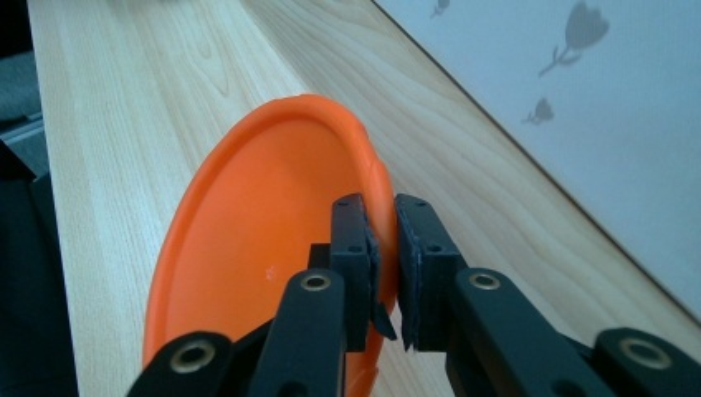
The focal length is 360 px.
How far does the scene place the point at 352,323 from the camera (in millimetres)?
77

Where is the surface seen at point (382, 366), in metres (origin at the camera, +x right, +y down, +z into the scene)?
(0.015, 0.077, 0.164)

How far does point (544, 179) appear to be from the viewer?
205 millimetres

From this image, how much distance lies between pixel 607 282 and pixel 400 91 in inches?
6.43

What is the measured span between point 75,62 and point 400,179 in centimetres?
28.4

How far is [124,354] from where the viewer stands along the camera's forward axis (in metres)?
0.17

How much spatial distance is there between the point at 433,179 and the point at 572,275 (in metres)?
0.09

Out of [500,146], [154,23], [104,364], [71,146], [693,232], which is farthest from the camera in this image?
[154,23]

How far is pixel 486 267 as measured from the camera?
18.3cm

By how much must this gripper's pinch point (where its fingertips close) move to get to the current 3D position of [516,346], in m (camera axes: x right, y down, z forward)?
(0.016, 0.015, -0.060)

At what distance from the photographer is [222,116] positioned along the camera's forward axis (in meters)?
0.25

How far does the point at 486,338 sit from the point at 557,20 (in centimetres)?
15.7

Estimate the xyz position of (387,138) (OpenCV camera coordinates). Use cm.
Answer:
(2.4, -3.8, 22.8)

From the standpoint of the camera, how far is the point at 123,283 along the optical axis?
0.19 meters

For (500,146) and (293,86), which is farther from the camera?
(293,86)

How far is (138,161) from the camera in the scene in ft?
0.77

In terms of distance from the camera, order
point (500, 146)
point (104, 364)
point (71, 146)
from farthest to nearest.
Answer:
point (71, 146)
point (500, 146)
point (104, 364)

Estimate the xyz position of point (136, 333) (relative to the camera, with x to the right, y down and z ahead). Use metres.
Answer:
(-0.106, 0.067, 0.178)

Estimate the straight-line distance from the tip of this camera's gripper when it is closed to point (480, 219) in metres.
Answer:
0.10

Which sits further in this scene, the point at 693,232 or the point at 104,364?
the point at 104,364

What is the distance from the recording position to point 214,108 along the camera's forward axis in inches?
9.92

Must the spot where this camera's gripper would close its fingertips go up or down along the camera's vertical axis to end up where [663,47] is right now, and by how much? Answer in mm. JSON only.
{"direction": "up", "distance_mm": 59}

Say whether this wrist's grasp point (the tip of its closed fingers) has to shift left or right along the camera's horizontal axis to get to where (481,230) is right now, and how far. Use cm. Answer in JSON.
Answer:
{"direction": "right", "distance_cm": 6.2}

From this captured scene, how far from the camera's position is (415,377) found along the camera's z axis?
0.527 ft

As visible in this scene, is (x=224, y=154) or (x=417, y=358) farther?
(x=224, y=154)

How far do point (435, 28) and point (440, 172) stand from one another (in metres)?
0.10
